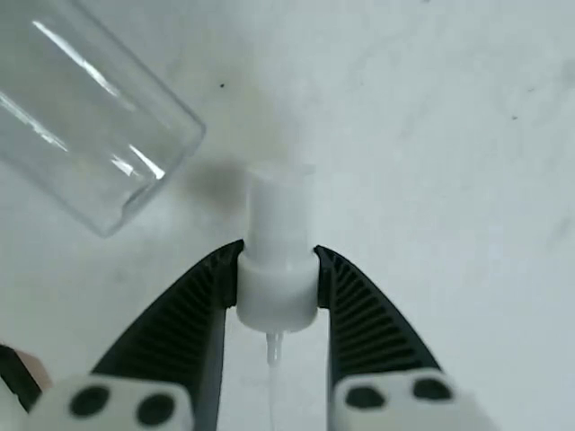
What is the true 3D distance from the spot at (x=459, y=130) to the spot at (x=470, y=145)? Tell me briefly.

Roughly 0.007 meters in a straight line.

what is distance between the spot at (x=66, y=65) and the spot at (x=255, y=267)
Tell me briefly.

Just about 0.082 meters.

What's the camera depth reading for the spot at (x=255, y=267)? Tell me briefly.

Roughly 0.116 meters from the viewpoint.

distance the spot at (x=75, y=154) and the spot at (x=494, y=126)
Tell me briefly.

My estimate is 0.137 meters.

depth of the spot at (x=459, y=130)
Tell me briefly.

About 0.134 meters.

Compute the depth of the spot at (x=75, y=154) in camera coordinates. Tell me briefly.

0.132 meters.

